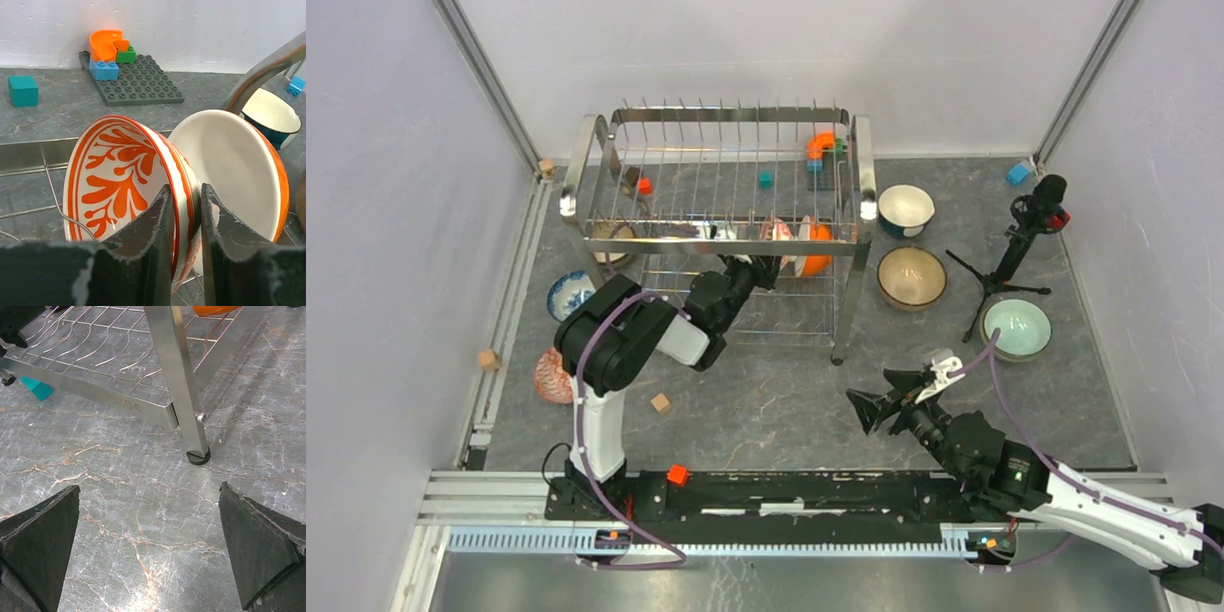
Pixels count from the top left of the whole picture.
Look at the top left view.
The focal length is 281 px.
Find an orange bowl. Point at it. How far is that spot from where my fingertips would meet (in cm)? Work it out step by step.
Where the fingertips would meet: at (187, 191), depth ~ 14.9 cm
Orange bowl: at (236, 169), depth ~ 19.5 cm
Ahead = object depth - fingertip depth = 19.5 - 14.9 = 4.6 cm
Right of the fingertips ~ 3.3 cm
Down from the fingertips ~ -0.9 cm
Distance = sqrt(ahead**2 + right**2 + down**2) = sqrt(4.6**2 + 3.3**2 + (-0.9)**2) = 5.7 cm
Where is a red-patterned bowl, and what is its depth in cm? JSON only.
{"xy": [114, 174], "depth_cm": 18.6}
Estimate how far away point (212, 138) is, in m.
0.207
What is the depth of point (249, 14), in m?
0.555
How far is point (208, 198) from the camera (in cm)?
11.7
